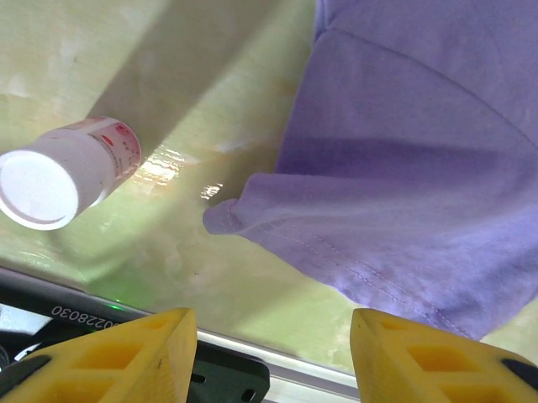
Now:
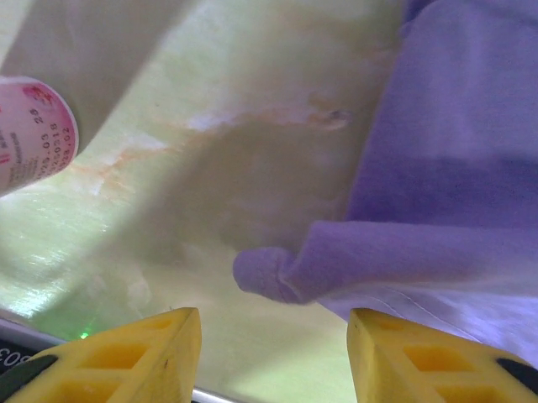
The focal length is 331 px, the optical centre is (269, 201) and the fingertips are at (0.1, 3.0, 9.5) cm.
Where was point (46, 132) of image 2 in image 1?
[130, 155]
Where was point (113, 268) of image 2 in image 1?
[156, 245]
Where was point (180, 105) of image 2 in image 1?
[211, 136]
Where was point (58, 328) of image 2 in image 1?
[108, 291]
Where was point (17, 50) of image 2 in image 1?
[102, 100]
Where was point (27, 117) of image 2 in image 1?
[122, 146]
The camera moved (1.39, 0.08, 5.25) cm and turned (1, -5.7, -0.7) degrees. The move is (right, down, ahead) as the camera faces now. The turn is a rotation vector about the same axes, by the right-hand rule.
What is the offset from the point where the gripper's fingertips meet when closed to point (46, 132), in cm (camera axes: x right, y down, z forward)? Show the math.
Same point in image 1: (130, 155)
Lens distortion: small
With the camera's turn undone = (130, 155) rotated by (-1, 5.7, 0.7) degrees = (168, 161)
Shift in x = 168 - 46 = 122 px
Pixels from centre = 168 - 269 = -101 px
Depth = (focal length · move right - pixels from centre · move ahead) / shift = (331 · 1.39 - (-101) · 5.25) / 122 = (460.09 - (-530.25)) / 122 = 990.34 / 122 = 8.1 cm
Right of the camera = (x - centre x) · depth / focal length = (46 - 269) · 8.1 / 331 = -5.5 cm
Down from the camera = (y - centre y) · depth / focal length = (132 - 201) · 8.1 / 331 = -1.7 cm
From the fingertips = (right, down, depth) - fingertips = (-5.5, -1.7, 8.1) - (0.1, 3.0, 9.5) = (-5.6, -4.7, -1.4) cm
Between the fingers? no
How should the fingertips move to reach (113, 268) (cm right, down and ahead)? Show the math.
Same point in image 1: (156, 245)
Lens distortion: small
With the camera's turn undone = (156, 245) rotated by (-1, 5.7, 0.7) degrees = (191, 248)
Shift in x = 191 - 113 = 78 px
Pixels from centre = 191 - 269 = -78 px
Depth = (focal length · move right - pixels from centre · move ahead) / shift = (331 · 1.39 - (-78) · 5.25) / 78 = (460.09 - (-409.5)) / 78 = 869.59 / 78 = 11.1 cm
Right of the camera = (x - centre x) · depth / focal length = (113 - 269) · 11.1 / 331 = -5.2 cm
Down from the camera = (y - centre y) · depth / focal length = (268 - 201) · 11.1 / 331 = 2.2 cm
From the fingertips = (right, down, depth) - fingertips = (-5.2, 2.2, 11.1) - (0.1, 3.0, 9.5) = (-5.3, -0.8, 1.6) cm
Between the fingers? no
